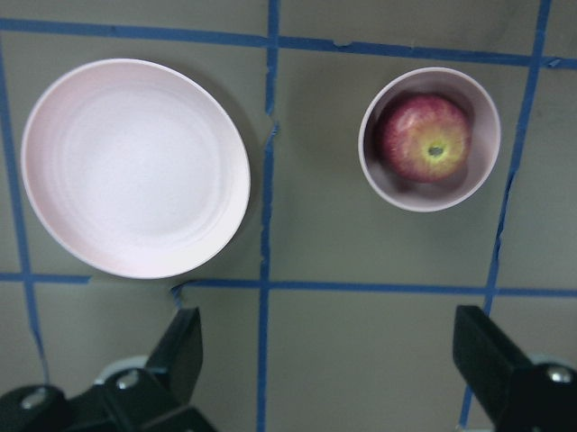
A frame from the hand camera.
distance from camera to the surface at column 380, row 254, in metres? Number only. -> 0.435
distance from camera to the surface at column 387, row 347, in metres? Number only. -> 0.467
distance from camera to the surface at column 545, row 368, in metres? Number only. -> 0.103
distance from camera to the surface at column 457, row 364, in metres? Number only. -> 0.143
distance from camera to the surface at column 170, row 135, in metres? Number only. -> 0.384
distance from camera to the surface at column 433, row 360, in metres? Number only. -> 0.476
